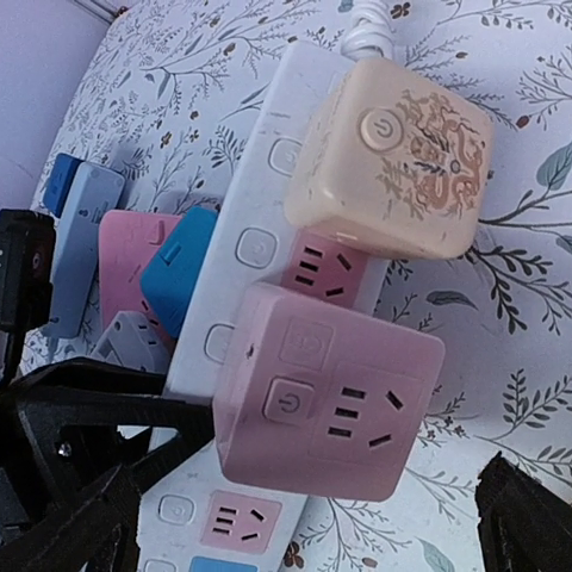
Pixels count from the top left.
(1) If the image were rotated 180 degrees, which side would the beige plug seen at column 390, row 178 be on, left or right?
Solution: left
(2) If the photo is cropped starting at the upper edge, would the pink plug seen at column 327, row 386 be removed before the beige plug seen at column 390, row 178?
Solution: no
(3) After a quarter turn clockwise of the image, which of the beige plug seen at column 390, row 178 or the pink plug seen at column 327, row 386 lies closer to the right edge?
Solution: the beige plug
